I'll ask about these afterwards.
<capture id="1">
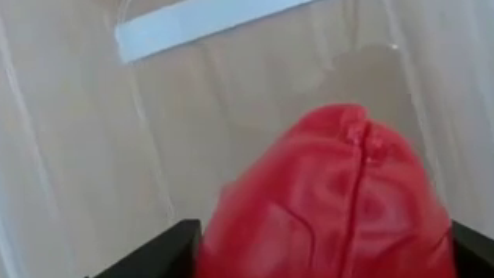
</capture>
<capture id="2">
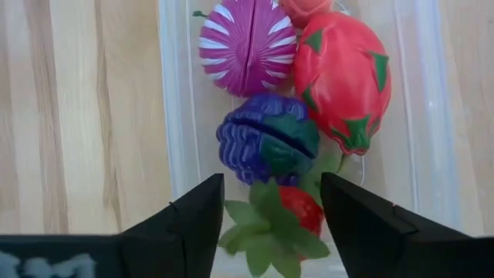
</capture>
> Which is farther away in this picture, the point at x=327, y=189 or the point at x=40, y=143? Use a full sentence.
Comparing how far the point at x=327, y=189 and the point at x=40, y=143 are from the camera, the farther is the point at x=40, y=143.
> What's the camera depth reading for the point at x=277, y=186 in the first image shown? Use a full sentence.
Relative to the camera, the point at x=277, y=186 in the first image shown sits at a depth of 3.1 in.
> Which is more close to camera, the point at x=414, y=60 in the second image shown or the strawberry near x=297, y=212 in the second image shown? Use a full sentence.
Between the strawberry near x=297, y=212 in the second image shown and the point at x=414, y=60 in the second image shown, the nearer to the camera turns out to be the strawberry near x=297, y=212 in the second image shown.
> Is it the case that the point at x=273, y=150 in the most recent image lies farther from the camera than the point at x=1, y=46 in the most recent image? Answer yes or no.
No
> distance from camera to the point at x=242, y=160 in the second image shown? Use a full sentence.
The z-distance from the camera to the point at x=242, y=160 in the second image shown is 4.4 in.
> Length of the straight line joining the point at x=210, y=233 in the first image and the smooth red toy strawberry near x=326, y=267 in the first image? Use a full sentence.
As the crow flies, the point at x=210, y=233 in the first image to the smooth red toy strawberry near x=326, y=267 in the first image is 0.9 in.
